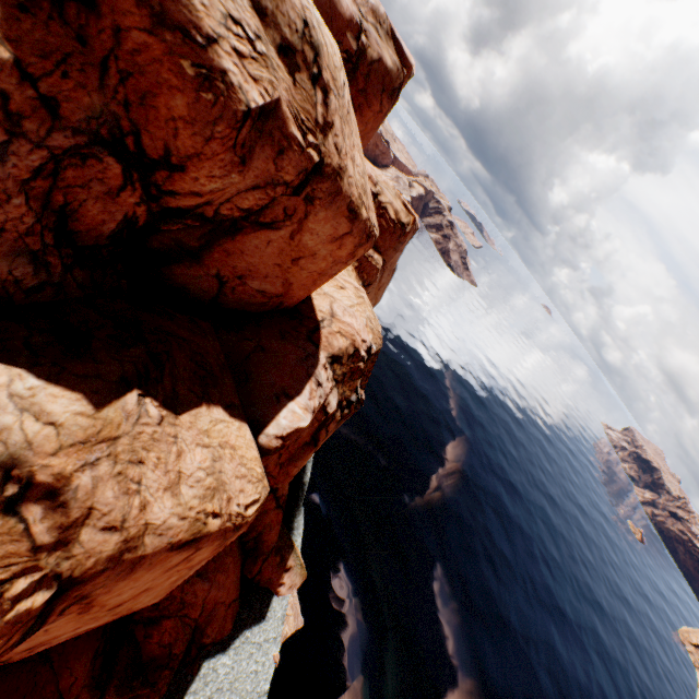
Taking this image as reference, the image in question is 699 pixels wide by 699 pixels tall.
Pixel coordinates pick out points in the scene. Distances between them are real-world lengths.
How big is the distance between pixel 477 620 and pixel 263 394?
42.3 m

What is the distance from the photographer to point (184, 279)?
1692 centimetres

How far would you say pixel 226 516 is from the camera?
13.7m

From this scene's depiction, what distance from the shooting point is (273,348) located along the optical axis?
67.9 feet

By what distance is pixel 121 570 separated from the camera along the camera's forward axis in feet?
34.5

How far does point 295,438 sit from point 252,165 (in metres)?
13.5

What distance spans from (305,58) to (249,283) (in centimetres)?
982

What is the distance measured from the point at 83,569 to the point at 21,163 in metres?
10.3

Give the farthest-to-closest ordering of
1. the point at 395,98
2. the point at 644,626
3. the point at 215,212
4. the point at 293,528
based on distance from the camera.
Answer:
the point at 644,626
the point at 293,528
the point at 395,98
the point at 215,212

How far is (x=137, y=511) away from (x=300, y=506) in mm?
24537

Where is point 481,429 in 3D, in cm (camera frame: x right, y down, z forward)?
(2730, 1665, 7250)

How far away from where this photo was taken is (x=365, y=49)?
18.6m

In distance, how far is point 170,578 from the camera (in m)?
14.0

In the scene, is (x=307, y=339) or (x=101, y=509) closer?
(x=101, y=509)

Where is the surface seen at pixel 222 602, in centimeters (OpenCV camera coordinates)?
(-755, 1501, 2075)

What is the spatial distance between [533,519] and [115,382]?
7797 cm

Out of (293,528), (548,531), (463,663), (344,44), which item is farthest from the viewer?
(548,531)

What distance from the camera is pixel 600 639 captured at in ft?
199

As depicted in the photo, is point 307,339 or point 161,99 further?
point 307,339

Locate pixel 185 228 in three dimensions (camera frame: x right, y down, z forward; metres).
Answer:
(-6.84, -5.02, 14.54)

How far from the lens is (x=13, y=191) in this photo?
8.31m

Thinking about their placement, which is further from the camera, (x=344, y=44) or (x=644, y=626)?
(x=644, y=626)

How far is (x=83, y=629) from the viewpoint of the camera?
1362 centimetres
